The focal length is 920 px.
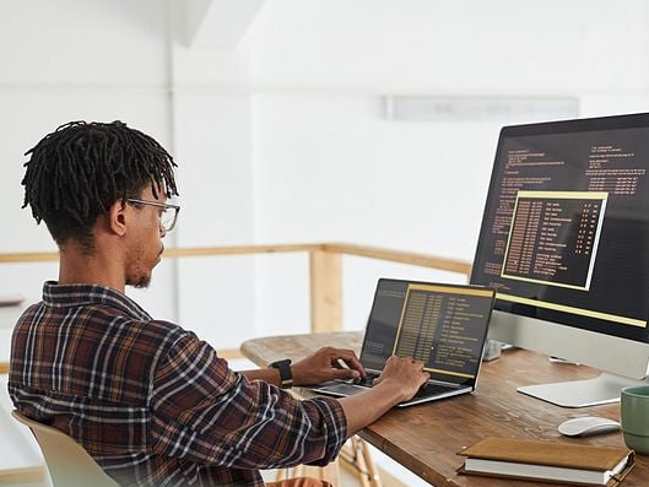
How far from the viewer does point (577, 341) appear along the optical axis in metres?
1.44

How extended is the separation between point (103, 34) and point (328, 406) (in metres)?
4.17

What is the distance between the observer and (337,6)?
18.2ft

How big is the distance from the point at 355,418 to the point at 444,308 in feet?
1.28

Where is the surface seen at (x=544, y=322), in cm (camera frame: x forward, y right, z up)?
(152, 37, -13)

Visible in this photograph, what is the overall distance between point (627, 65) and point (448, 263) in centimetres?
415

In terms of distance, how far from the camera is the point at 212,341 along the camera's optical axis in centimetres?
518

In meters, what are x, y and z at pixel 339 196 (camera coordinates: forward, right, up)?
(5.58, 0.09, 0.28)

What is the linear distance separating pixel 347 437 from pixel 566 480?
1.10 feet

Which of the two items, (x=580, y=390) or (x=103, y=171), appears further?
(x=580, y=390)

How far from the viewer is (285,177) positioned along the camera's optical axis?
542 cm

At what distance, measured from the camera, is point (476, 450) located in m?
1.06

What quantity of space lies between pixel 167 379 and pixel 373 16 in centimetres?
486

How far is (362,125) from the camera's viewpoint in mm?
5610

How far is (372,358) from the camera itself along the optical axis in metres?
1.67

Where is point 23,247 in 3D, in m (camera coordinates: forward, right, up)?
(4.89, -1.60, -0.02)

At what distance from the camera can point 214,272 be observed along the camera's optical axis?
517 cm

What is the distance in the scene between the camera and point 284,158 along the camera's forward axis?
213 inches

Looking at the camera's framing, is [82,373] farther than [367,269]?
No

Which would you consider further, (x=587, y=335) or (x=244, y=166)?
(x=244, y=166)

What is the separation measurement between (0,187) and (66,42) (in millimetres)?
846

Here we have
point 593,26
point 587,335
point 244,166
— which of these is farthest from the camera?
point 593,26

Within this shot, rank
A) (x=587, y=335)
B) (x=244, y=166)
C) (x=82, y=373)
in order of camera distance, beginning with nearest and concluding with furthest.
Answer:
(x=82, y=373)
(x=587, y=335)
(x=244, y=166)
